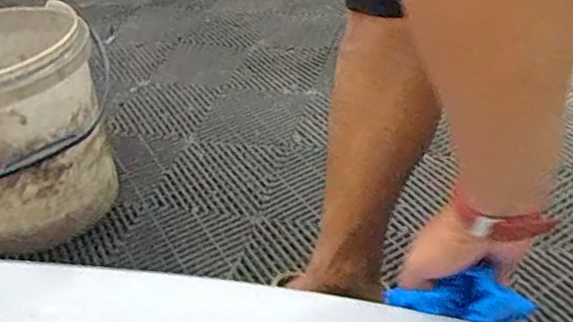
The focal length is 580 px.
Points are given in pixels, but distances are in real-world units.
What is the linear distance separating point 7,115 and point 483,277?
627 mm

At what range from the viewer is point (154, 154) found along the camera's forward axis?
113.5cm

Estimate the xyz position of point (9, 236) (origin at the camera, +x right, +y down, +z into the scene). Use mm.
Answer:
(-419, 114, 900)

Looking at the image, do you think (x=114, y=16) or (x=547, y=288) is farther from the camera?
(x=114, y=16)

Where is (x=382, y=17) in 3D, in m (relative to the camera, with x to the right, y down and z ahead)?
(0.092, -0.138, 0.553)

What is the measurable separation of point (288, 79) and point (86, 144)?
55.5 centimetres

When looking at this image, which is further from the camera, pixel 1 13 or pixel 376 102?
pixel 1 13

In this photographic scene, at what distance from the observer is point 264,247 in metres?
0.92

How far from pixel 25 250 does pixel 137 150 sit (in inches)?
11.63

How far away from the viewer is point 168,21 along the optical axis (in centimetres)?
166.3

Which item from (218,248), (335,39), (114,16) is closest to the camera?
(218,248)

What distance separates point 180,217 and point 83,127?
22.0cm

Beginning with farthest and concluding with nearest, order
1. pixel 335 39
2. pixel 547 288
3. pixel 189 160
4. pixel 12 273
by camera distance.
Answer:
pixel 335 39 → pixel 189 160 → pixel 547 288 → pixel 12 273

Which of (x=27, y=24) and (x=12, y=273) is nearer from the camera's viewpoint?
(x=12, y=273)

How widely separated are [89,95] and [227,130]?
1.175 ft

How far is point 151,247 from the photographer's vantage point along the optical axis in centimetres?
93.5

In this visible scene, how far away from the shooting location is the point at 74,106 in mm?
854

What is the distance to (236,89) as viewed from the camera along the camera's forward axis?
1.32m

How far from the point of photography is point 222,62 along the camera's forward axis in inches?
55.10

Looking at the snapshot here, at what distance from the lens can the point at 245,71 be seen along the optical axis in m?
1.37

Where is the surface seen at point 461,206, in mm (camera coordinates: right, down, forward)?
(134, 34, 444)

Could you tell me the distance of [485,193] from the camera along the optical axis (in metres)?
0.42

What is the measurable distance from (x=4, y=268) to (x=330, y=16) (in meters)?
1.14
